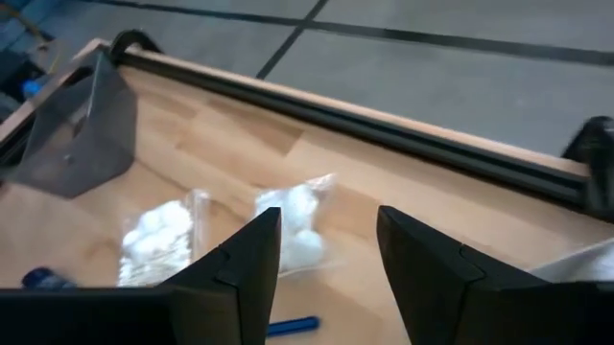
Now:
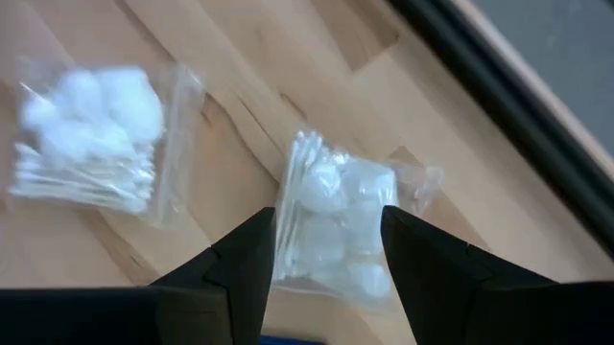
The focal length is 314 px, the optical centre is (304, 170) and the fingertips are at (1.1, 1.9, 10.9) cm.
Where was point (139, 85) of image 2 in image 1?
[175, 207]
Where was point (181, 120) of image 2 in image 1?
[200, 217]
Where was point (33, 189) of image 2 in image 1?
[128, 282]
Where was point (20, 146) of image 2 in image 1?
[122, 260]
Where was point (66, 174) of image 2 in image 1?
[145, 266]
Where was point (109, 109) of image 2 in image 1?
[162, 223]
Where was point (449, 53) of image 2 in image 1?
[331, 124]
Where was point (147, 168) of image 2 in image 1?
[185, 245]
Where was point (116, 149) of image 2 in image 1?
[167, 242]
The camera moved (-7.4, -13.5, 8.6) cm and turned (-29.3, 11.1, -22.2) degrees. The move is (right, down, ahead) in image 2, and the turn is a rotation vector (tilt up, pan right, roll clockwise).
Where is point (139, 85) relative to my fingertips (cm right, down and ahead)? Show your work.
Same point in image 1: (175, 207)
Lens distortion: small
Without the rotation = (175, 207) rotated by (29.3, -11.1, 22.2) degrees = (104, -45)
Disparity in y = -45 - 85 = -130 px
Pixels from centre = -45 - 170 = -215 px
Depth = (focal length * move down - pixels from centre * move ahead) / disparity = (314 * (-13.5) - (-215) * 8.6) / (-130) = (-4239 - (-1849)) / (-130) = -2390 / (-130) = 18.4 cm
Right of the camera = (x - centre x) * depth / focal length = (139 - 304) * 18.4 / 314 = -9.7 cm
Down from the camera = (y - centre y) * depth / focal length = (85 - 170) * 18.4 / 314 = -5.0 cm
Offset = (right, down, depth) - fingertips = (-9.7, -5.0, 18.4) - (1.1, 1.9, 10.9) = (-10.8, -6.9, 7.5) cm
Between the fingers? no
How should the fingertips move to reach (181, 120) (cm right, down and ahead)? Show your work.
Same point in image 1: (200, 217)
Lens distortion: small
Without the rotation = (200, 217) rotated by (29.3, -11.1, 22.2) degrees = (135, -16)
Disparity in y = -16 - 120 = -136 px
Pixels from centre = -16 - 170 = -186 px
Depth = (focal length * move down - pixels from centre * move ahead) / disparity = (314 * (-13.5) - (-186) * 8.6) / (-136) = (-4239 - (-1599.6)) / (-136) = -2639.4 / (-136) = 19.4 cm
Right of the camera = (x - centre x) * depth / focal length = (181 - 304) * 19.4 / 314 = -7.6 cm
Down from the camera = (y - centre y) * depth / focal length = (120 - 170) * 19.4 / 314 = -3.1 cm
Offset = (right, down, depth) - fingertips = (-7.6, -3.1, 19.4) - (1.1, 1.9, 10.9) = (-8.7, -5.0, 8.5) cm
Between the fingers? no
